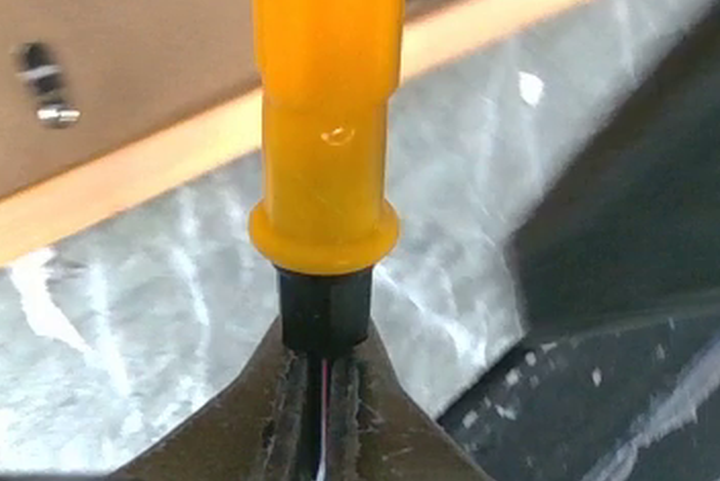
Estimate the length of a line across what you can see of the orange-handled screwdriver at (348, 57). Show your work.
True size ≈ 1.5 cm
Edges: (256, 57), (399, 57)
Size in pixels = 399 − 256 = 143 px
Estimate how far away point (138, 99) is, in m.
0.24
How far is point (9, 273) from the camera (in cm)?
23.9
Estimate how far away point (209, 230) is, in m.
0.27
